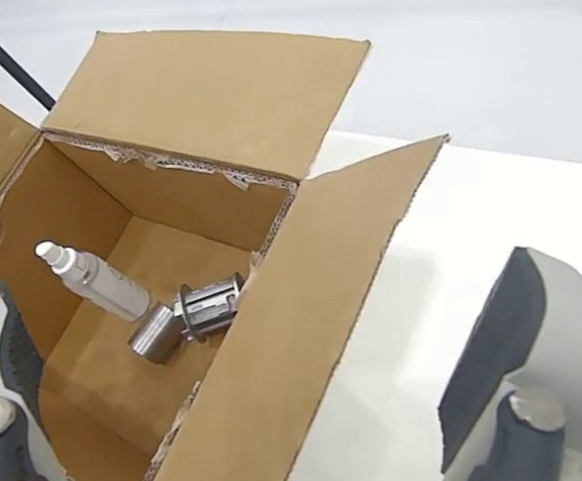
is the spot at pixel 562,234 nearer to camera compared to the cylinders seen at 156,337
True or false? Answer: True
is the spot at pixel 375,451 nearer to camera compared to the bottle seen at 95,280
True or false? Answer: True
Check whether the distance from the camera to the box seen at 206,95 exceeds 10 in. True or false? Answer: True
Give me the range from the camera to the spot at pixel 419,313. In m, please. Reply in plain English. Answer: In this image, the depth of the spot at pixel 419,313 is roughly 0.411 m.
